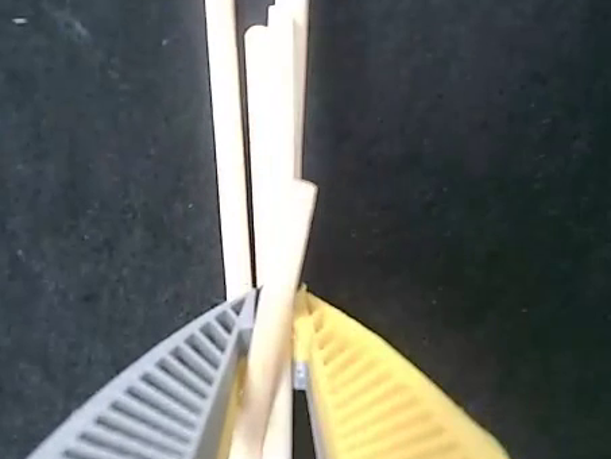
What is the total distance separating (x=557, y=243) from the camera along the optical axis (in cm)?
13.3

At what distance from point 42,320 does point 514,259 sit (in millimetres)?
107

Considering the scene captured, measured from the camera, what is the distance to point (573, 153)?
0.13 metres

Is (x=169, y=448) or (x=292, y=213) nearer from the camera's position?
(x=169, y=448)

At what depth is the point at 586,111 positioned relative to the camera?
0.12 metres

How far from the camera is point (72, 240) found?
136 mm

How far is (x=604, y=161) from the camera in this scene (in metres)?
0.13

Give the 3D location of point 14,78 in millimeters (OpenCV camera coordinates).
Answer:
(-61, -31, 127)

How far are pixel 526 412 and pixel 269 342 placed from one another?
0.215 ft

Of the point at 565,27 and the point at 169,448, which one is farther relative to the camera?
the point at 565,27

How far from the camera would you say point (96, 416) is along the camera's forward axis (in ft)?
0.31

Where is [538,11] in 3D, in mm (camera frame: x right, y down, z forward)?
(46, -43, 120)

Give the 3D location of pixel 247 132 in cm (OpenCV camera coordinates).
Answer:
(-1.2, -2.0, 12.9)

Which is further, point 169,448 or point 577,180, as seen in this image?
point 577,180

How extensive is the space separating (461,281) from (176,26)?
0.08 metres

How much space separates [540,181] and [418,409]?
59 millimetres

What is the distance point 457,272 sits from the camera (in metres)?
0.14

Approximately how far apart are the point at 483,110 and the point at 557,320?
5.0 cm

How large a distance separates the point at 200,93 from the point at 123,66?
0.055 ft

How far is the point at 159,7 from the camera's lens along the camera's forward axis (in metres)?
0.12

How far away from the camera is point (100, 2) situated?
0.401 feet
